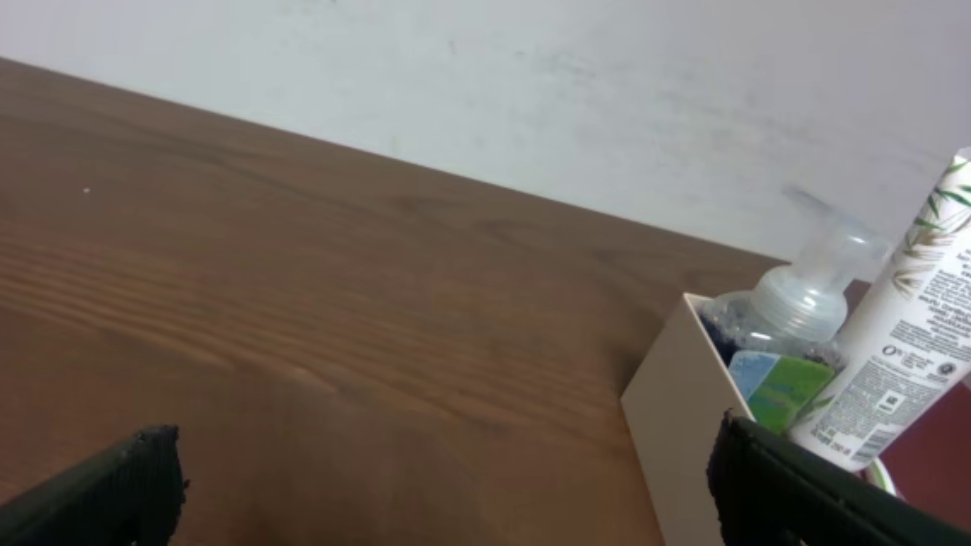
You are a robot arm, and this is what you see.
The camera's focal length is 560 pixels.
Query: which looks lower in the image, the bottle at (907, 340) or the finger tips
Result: the finger tips
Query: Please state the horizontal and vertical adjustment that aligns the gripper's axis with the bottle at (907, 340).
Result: right 24.6 cm and down 9.4 cm
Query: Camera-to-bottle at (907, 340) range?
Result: 28.6 cm
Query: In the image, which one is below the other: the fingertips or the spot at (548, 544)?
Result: the spot at (548, 544)
